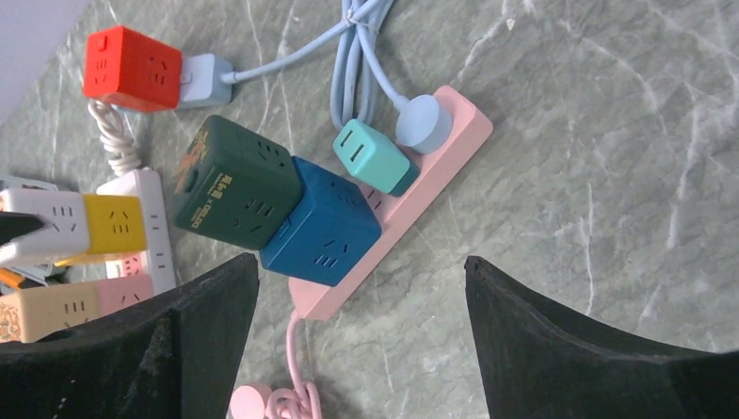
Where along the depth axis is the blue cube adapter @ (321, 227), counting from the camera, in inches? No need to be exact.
~10 inches.

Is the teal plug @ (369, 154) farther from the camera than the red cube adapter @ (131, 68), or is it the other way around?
The red cube adapter.

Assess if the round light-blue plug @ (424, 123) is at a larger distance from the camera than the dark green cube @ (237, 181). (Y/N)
Y.

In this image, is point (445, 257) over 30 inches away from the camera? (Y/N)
N.

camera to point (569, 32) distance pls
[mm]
~265 millimeters.

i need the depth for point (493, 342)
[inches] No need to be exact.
~4 inches.

